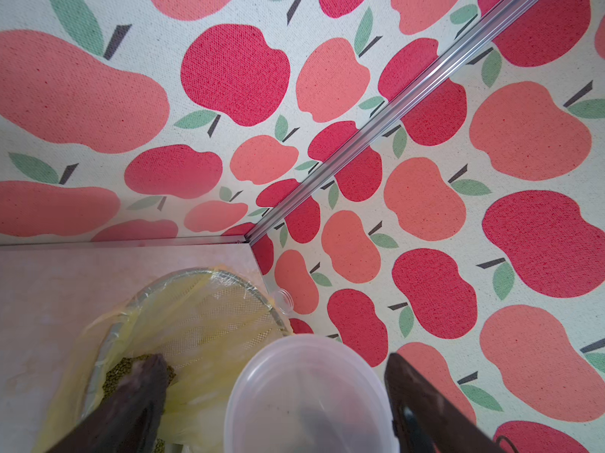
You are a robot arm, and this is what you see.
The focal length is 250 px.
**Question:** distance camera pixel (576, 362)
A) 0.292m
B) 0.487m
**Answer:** B

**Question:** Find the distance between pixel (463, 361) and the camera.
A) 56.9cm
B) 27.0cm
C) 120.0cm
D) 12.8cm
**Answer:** A

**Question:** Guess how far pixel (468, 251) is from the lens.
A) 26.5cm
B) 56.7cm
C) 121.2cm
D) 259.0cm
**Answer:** B

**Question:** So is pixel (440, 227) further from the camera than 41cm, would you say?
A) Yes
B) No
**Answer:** A

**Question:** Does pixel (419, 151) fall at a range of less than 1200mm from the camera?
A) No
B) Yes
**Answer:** B

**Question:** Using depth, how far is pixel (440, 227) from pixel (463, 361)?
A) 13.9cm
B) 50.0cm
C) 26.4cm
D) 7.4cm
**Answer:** C

